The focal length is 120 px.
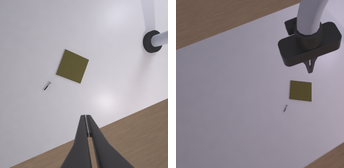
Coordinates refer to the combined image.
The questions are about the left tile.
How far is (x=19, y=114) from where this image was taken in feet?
1.189

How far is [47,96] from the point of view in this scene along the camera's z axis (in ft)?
1.270

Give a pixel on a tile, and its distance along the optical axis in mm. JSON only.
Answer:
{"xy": [72, 66], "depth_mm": 403}

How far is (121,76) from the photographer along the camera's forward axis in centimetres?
47.4

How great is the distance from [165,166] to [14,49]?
2.544 metres

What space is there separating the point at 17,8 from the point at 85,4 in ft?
0.731

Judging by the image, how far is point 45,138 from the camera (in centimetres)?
39.5

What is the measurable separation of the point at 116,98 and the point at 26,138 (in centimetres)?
35.8

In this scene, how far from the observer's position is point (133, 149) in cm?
162.4

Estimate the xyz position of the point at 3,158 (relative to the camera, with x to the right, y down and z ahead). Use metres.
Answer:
(-0.257, 0.238, 0.357)

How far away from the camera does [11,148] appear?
363mm

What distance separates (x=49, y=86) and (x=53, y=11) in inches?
9.66

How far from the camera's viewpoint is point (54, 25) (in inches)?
14.88

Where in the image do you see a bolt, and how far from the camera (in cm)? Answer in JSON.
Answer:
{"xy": [47, 86], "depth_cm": 37.9}

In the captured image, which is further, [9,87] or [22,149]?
[22,149]

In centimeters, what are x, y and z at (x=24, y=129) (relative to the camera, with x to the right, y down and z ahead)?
(-19.4, 15.0, 37.1)

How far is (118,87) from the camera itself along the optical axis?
473mm
